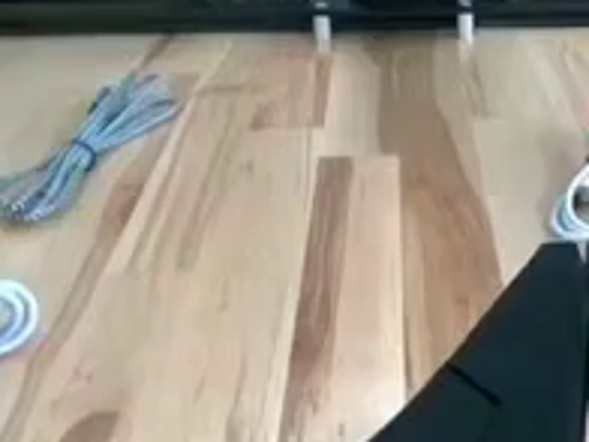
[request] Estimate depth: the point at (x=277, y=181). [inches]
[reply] Roughly 20.8 in.
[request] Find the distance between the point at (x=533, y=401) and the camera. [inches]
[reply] I'd estimate 2.7 in.
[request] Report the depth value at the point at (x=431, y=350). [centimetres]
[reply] The camera is 39.2 cm from the point at (x=431, y=350).
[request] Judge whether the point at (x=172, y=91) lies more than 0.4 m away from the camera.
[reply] Yep
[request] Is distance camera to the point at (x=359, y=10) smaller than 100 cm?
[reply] Yep
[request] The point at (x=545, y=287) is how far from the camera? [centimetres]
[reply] I'd estimate 9.0 cm.
